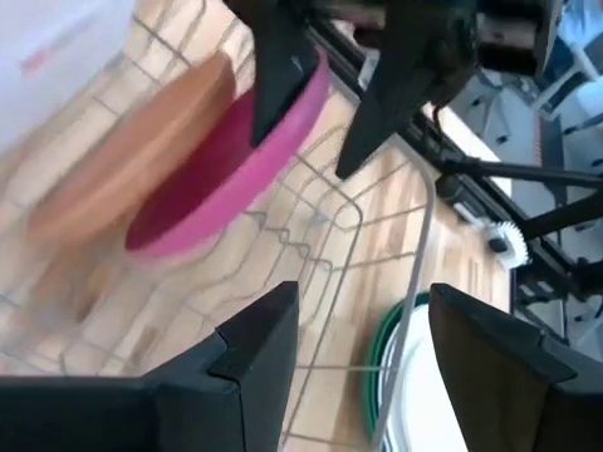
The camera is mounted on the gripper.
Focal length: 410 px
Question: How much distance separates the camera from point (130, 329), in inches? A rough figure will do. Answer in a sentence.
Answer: Point (130, 329) lies at roughly 14 in from the camera.

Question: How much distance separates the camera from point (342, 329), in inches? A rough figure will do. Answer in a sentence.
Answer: Point (342, 329) lies at roughly 18 in from the camera.

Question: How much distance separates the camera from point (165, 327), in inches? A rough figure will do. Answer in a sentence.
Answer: Point (165, 327) lies at roughly 14 in from the camera.

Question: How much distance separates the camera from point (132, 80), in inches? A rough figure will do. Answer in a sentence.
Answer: Point (132, 80) lies at roughly 17 in from the camera.

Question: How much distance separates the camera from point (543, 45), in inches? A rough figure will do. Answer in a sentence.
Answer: Point (543, 45) lies at roughly 7 in from the camera.

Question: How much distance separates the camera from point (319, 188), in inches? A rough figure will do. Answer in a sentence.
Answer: Point (319, 188) lies at roughly 21 in from the camera.

